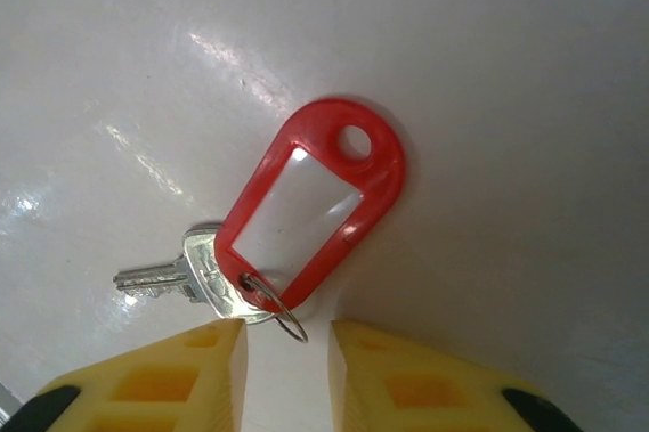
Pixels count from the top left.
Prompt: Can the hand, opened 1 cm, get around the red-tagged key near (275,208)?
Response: No.

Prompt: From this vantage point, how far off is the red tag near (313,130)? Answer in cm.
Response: 7.2 cm.

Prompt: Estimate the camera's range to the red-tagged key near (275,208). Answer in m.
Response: 0.085 m.

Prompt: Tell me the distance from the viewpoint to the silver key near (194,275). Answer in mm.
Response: 105 mm.

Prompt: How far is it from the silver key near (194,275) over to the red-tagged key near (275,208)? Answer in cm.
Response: 3.3 cm.

